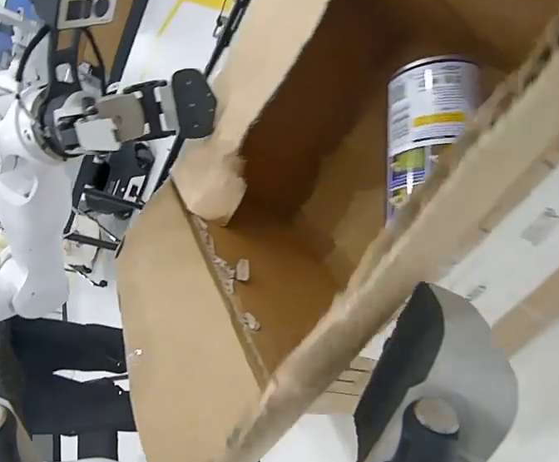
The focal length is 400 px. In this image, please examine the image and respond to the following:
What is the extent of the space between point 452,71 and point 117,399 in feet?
3.514

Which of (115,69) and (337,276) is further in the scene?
(115,69)

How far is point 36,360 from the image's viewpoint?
3.034 feet

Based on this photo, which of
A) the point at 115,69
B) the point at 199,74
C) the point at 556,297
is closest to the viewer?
the point at 556,297

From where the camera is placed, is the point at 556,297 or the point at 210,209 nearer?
the point at 556,297

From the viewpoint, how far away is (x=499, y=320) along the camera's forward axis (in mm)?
248

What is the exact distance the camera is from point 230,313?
284 millimetres

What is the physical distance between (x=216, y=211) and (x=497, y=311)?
0.788 feet

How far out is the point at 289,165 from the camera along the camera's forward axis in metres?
0.480

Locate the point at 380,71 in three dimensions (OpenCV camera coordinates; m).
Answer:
(0.102, -0.161, 0.445)

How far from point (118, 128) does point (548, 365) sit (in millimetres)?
380

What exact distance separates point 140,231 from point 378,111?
0.283m

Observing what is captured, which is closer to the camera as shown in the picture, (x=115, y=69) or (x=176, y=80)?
(x=176, y=80)

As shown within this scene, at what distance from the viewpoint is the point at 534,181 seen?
0.176 m

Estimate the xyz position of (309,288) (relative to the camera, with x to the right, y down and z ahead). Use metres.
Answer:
(0.026, 0.058, 0.387)

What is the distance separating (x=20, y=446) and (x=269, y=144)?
40.5 centimetres

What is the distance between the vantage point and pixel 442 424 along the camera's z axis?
0.072m

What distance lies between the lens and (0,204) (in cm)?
44.9

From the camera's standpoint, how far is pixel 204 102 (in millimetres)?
368

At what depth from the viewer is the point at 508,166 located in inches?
6.36

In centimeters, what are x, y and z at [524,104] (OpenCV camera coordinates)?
(8.0, -4.1, 14.7)

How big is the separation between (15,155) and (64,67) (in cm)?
12.1

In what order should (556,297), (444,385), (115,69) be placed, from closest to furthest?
1. (444,385)
2. (556,297)
3. (115,69)
